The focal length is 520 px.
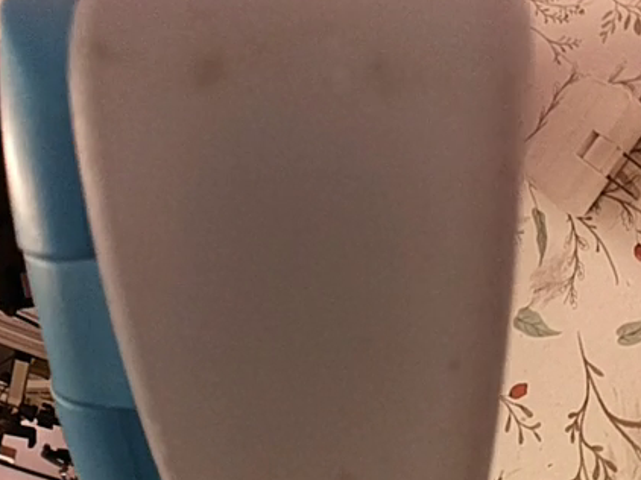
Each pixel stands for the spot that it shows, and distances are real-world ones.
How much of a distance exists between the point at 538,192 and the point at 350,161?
25.5 centimetres

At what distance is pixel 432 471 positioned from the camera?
0.137 ft

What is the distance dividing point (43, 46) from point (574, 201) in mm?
228

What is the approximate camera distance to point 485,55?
31 mm

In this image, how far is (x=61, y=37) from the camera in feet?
0.132

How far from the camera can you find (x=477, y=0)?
3.0cm

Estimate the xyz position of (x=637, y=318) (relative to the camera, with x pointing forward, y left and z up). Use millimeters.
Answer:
(177, -125, -29)

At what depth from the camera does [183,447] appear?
0.129 ft

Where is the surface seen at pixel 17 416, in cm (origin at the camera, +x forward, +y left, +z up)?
(66.2, 46.4, -25.3)

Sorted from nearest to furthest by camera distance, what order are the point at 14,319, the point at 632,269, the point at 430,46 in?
the point at 430,46, the point at 632,269, the point at 14,319

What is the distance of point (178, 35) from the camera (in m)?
0.031

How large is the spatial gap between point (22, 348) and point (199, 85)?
2.597 ft

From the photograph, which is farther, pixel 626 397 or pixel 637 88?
pixel 637 88

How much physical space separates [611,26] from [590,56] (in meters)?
0.023

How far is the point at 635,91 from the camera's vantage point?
21.8 cm

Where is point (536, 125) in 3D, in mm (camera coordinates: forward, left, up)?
(283, -126, 70)

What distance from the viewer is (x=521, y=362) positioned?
0.743 feet

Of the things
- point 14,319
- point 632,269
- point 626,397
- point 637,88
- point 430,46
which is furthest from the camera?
point 14,319

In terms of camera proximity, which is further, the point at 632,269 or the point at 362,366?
the point at 632,269

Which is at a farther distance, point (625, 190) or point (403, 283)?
point (625, 190)

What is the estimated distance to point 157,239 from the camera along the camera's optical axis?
0.112 ft

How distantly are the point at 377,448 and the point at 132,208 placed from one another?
0.027m
